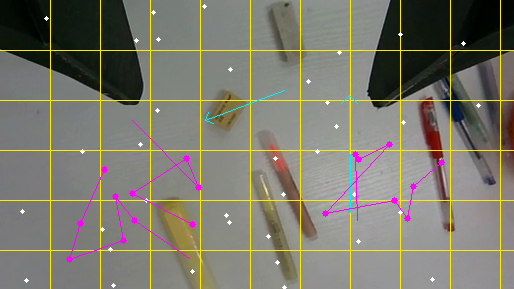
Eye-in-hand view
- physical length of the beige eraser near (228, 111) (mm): 34
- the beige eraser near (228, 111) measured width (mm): 22
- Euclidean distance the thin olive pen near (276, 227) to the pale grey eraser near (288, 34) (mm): 187
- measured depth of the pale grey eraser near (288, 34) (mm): 366
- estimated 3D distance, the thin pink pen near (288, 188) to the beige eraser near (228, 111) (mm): 96
